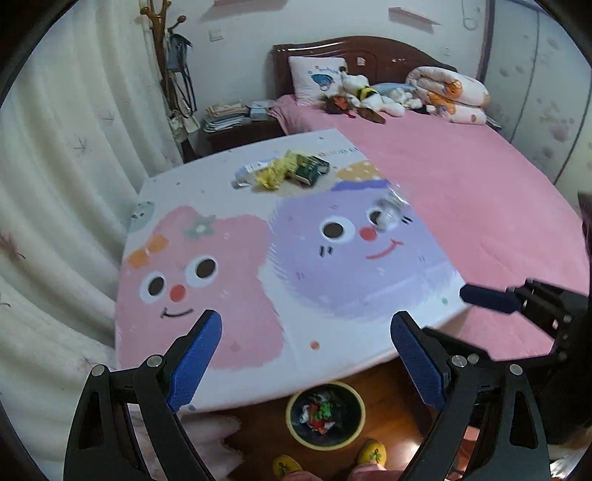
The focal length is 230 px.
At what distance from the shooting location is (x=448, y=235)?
0.589 m

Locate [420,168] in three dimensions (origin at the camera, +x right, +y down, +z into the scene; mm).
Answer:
(457, -327, 787)

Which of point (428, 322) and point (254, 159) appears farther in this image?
point (254, 159)

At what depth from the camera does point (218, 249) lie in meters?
0.405

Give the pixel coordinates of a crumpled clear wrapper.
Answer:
(388, 211)

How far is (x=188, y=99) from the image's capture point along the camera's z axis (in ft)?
3.256

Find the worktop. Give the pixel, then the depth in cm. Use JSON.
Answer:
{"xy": [236, 281], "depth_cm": 36.5}

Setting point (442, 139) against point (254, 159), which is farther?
point (442, 139)

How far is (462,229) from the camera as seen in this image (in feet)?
1.981

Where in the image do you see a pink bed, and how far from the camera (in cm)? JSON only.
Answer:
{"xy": [481, 192], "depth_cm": 72.0}

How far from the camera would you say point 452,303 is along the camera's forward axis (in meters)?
0.319

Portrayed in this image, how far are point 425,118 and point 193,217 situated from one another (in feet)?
4.791

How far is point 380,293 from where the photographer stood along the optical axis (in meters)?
0.342

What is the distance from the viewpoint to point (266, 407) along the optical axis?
71.7cm

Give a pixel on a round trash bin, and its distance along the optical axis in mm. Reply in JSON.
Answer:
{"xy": [294, 431], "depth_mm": 500}

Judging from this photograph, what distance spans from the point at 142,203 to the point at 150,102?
658 mm

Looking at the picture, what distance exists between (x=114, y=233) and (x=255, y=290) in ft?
1.387

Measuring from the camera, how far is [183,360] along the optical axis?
0.233 ft

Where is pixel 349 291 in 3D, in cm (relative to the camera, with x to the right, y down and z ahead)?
(6.8, 6.3, 34.7)

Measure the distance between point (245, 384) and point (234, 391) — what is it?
0.82 inches

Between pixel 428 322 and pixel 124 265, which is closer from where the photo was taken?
pixel 428 322
